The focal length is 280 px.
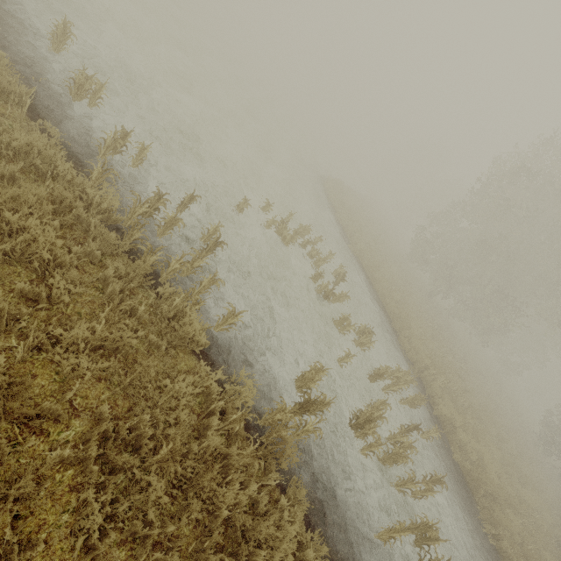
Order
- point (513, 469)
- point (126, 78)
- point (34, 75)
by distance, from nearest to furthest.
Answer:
point (34, 75) < point (126, 78) < point (513, 469)

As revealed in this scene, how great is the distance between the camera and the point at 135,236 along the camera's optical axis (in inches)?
180

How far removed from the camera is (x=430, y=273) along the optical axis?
27.1 metres

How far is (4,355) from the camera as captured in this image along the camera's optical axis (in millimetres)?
2908

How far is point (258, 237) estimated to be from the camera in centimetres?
942

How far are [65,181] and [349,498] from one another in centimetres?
761

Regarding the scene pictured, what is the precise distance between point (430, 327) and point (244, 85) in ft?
81.6

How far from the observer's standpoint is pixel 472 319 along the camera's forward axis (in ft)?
84.7

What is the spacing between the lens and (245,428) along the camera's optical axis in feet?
15.0

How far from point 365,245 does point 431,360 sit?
9.25m

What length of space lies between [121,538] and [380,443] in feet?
17.2

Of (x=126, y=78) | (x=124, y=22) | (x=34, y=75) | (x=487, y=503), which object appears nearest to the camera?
(x=34, y=75)

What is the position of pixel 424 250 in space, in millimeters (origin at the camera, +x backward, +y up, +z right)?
(-25500, 2749, 13109)

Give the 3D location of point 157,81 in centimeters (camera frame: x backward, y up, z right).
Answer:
(-1080, 768, -474)

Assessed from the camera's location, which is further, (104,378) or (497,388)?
(497,388)

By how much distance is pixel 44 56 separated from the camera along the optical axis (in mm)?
6262

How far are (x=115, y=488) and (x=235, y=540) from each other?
5.50 feet

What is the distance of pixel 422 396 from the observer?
9.73m

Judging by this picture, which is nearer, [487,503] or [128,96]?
[128,96]

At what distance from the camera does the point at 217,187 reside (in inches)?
369

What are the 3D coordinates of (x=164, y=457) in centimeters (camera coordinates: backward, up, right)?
(-291, -183, -121)

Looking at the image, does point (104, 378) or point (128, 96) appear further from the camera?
point (128, 96)
